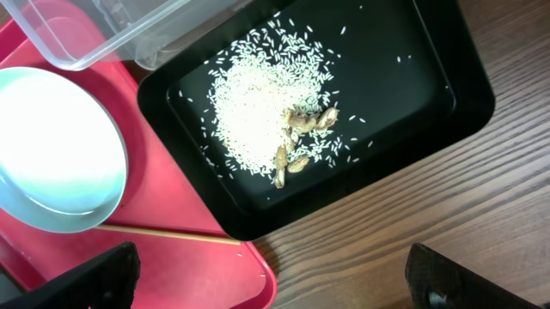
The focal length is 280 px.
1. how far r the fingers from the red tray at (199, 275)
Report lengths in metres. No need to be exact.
0.30
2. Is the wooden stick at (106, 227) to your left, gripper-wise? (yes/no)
yes
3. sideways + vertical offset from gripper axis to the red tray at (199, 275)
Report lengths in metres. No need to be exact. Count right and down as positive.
(-0.09, 0.21)
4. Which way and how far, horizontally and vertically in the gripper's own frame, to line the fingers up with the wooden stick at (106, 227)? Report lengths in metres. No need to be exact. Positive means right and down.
(-0.20, 0.15)
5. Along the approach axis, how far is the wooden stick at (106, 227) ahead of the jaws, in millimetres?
198
